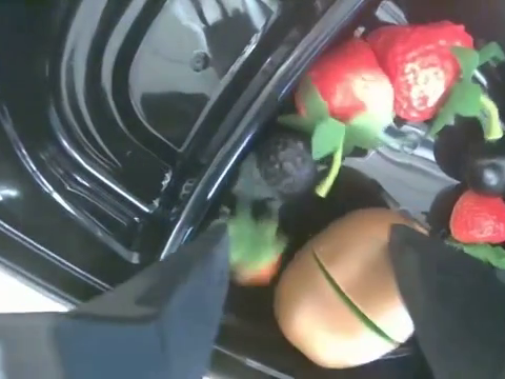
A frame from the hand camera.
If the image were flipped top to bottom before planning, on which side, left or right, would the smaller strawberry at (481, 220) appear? right
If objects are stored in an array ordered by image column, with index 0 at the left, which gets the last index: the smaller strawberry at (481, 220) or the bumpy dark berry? the smaller strawberry
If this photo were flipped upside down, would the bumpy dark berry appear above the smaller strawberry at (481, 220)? no
